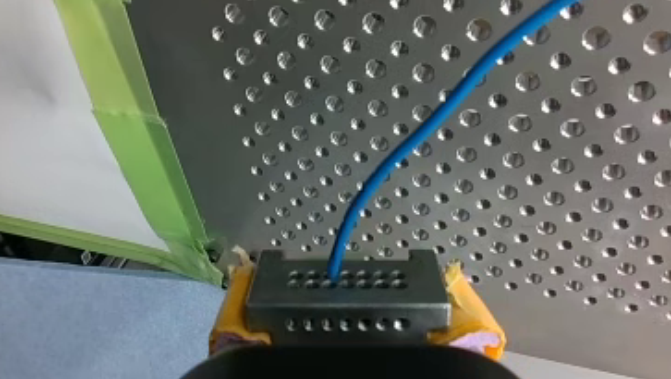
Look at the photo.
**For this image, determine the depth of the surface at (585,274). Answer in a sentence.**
That's 11.3 inches.

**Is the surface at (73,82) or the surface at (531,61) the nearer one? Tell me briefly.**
The surface at (531,61).

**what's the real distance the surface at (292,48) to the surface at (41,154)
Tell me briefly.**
Around 8.3 inches, point to point.

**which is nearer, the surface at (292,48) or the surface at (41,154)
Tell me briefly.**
Should be the surface at (292,48).

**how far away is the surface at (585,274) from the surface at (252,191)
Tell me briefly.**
Approximately 7.3 inches.

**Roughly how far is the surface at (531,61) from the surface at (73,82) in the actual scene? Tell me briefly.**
Roughly 9.2 inches.

